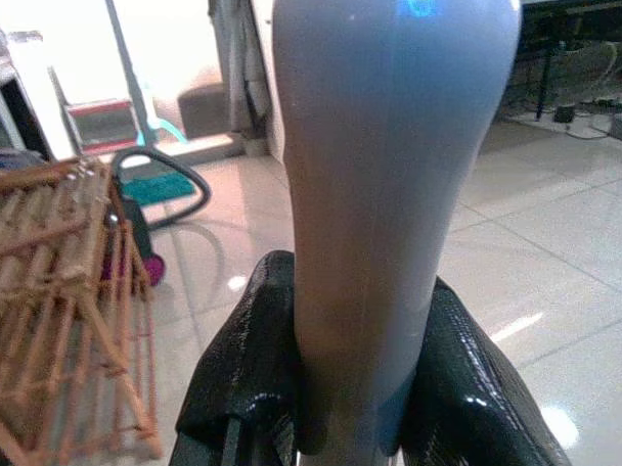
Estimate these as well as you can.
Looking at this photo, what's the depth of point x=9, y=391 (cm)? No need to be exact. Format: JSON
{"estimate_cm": 62}
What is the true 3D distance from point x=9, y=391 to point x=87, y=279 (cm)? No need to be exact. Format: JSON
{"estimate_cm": 23}
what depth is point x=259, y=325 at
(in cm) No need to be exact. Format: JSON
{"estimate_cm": 6}
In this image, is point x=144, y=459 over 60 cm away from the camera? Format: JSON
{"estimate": true}
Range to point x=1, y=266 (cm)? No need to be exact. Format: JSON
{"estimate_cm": 59}
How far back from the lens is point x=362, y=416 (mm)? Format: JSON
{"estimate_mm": 64}
